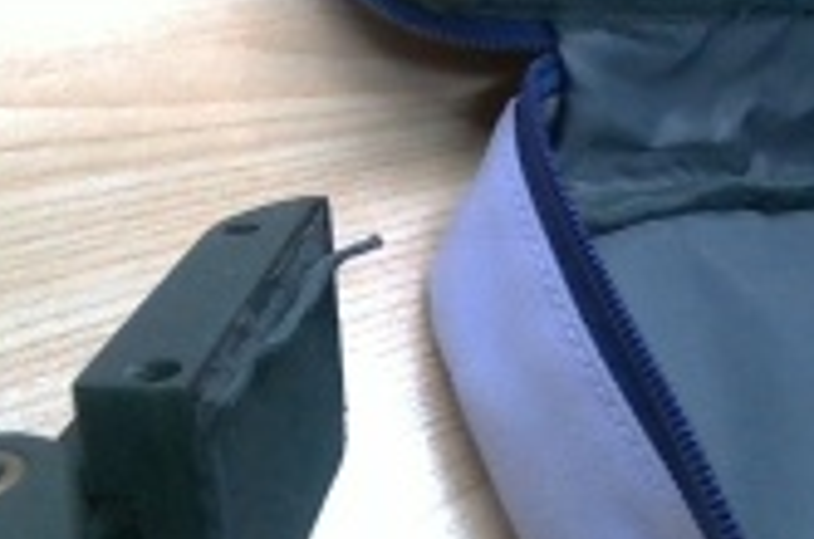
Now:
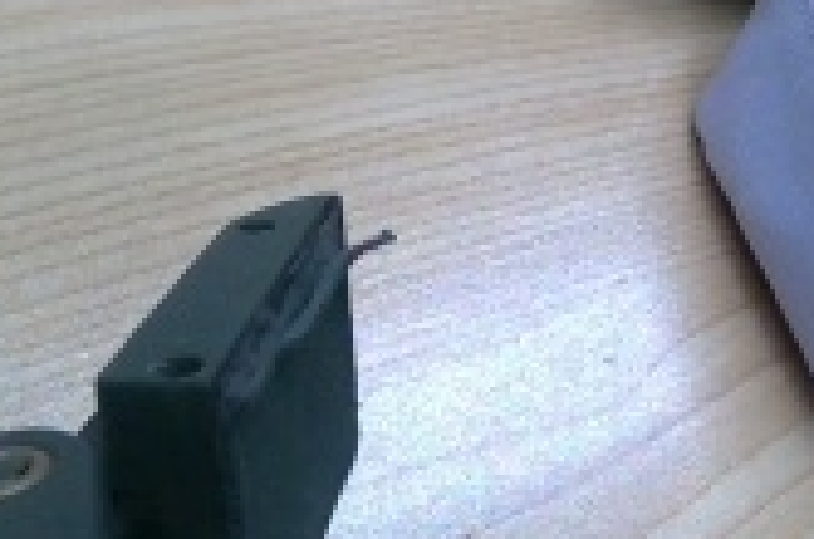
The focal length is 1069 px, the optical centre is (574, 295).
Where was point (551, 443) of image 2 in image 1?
out of view
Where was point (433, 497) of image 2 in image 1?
out of view
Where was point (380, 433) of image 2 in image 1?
out of view
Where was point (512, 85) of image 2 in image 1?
hidden
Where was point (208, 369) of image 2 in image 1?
on the gripper
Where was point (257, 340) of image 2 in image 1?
on the gripper
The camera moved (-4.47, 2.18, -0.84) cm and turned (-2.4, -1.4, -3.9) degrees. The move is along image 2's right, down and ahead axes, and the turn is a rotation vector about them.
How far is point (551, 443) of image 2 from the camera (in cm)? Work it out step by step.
Match in image 1: out of view, so can't triangulate
Depth ≈ 16.3 cm
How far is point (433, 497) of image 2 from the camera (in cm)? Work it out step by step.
Match in image 1: out of view, so can't triangulate
Depth ≈ 15.2 cm
